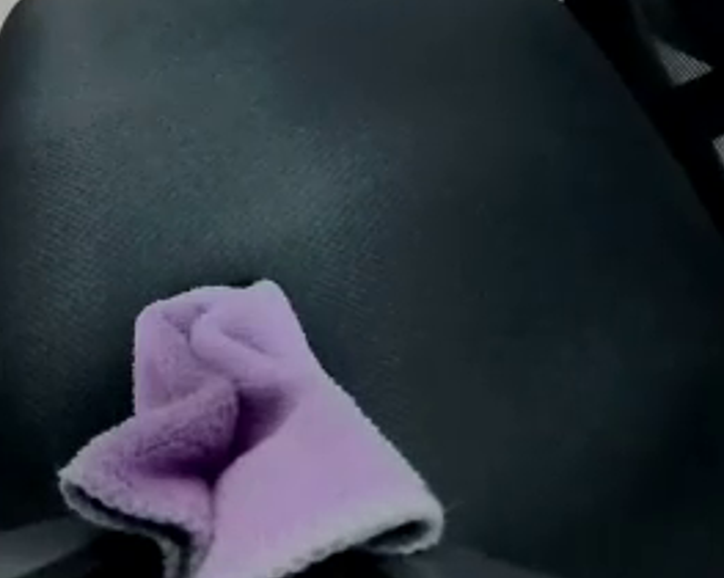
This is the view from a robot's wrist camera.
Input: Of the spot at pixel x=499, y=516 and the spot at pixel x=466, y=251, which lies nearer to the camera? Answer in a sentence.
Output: When the spot at pixel x=499, y=516 and the spot at pixel x=466, y=251 are compared by distance to the camera, the closer is the spot at pixel x=499, y=516.
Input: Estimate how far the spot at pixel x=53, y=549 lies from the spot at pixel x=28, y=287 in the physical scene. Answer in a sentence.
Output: The Euclidean distance from the spot at pixel x=28, y=287 to the spot at pixel x=53, y=549 measures 9.8 cm.
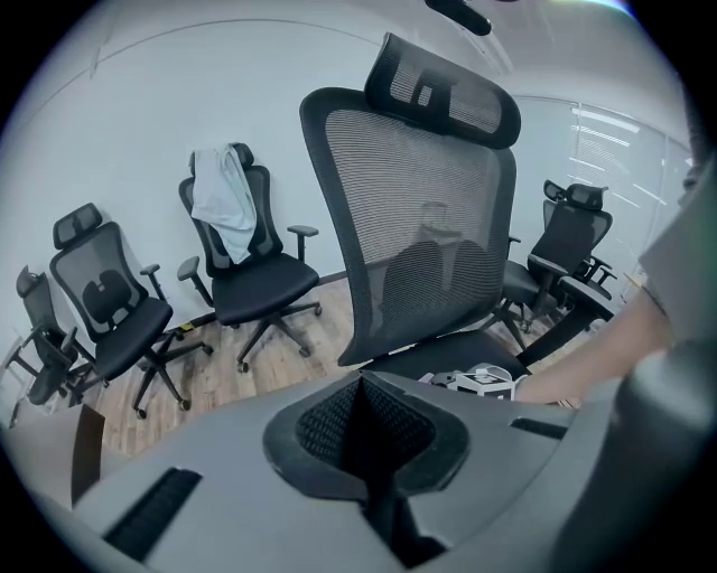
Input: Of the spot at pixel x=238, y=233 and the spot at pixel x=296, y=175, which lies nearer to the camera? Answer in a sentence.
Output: When the spot at pixel x=238, y=233 and the spot at pixel x=296, y=175 are compared by distance to the camera, the closer is the spot at pixel x=238, y=233.
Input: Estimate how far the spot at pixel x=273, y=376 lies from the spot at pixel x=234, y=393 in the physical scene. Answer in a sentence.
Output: The Euclidean distance from the spot at pixel x=234, y=393 to the spot at pixel x=273, y=376 measures 23.8 cm.
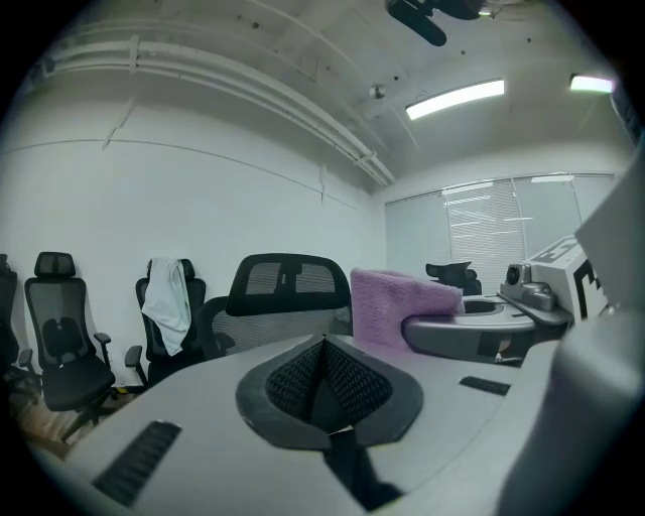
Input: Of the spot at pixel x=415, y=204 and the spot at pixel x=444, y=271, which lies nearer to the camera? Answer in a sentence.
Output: When the spot at pixel x=415, y=204 and the spot at pixel x=444, y=271 are compared by distance to the camera, the closer is the spot at pixel x=444, y=271.
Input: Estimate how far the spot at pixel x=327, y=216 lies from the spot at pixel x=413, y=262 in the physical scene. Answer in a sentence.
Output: The Euclidean distance from the spot at pixel x=413, y=262 to the spot at pixel x=327, y=216 measures 160.4 cm.
